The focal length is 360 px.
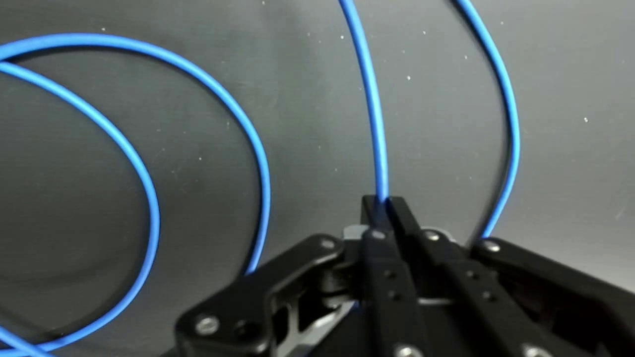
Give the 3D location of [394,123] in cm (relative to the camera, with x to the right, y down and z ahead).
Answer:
(5.5, -4.1, 26.6)

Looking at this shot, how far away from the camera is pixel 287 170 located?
10.09 inches

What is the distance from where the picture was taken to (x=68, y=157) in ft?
0.712

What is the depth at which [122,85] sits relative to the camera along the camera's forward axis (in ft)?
0.693

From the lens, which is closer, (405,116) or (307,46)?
(307,46)

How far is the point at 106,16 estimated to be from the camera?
0.648 feet

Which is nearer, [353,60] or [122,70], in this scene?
[122,70]

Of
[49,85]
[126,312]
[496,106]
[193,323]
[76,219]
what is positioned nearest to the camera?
[193,323]

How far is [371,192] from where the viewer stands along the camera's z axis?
0.921 feet

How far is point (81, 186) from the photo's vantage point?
0.737 ft

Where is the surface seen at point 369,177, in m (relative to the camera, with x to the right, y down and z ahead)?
(0.038, -0.002, 0.276)

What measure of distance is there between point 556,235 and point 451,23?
0.771ft

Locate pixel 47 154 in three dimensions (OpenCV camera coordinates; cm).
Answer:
(-15.9, -1.5, 21.3)

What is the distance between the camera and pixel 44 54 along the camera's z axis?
19.6cm

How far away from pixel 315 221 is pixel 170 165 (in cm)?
11.0

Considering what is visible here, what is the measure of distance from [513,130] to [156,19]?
0.267 meters

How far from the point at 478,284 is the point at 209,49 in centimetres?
19.3

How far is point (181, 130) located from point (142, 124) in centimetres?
2.3

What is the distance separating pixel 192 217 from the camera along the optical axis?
251mm

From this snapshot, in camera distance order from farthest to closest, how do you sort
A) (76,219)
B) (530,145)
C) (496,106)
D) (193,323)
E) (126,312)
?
(530,145)
(496,106)
(126,312)
(76,219)
(193,323)

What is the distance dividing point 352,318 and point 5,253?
0.245 m

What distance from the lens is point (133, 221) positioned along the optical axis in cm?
24.0

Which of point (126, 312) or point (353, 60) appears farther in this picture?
point (126, 312)
